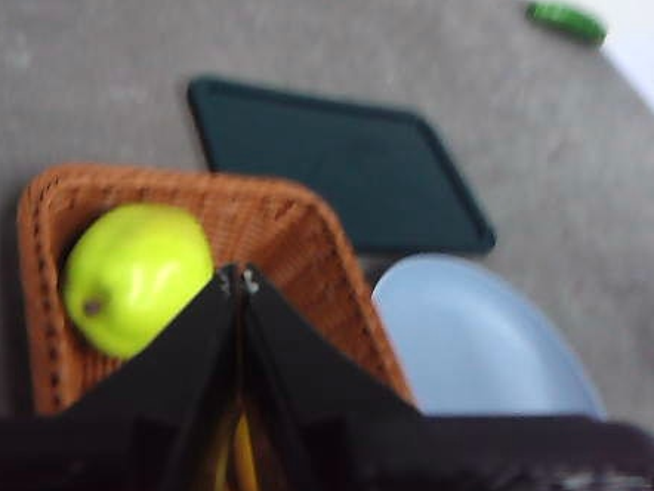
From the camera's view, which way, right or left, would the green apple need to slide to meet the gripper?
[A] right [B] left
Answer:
A
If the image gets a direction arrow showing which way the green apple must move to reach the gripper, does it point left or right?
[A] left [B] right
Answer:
B
